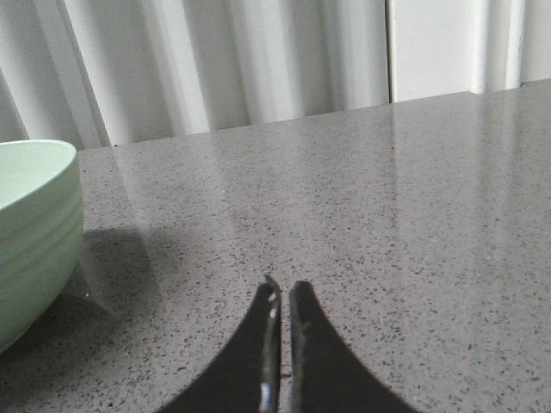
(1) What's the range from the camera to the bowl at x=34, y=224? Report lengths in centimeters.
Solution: Approximately 21.1 centimeters
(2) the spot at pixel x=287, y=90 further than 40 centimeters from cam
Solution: Yes
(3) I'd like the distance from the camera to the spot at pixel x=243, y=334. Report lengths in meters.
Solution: Approximately 0.086 meters
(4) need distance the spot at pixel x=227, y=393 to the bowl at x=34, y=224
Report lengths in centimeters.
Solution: Approximately 18.4 centimeters
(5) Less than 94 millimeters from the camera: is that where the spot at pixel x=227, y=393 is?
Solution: Yes
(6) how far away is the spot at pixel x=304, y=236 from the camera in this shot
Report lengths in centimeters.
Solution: Approximately 32.4 centimeters
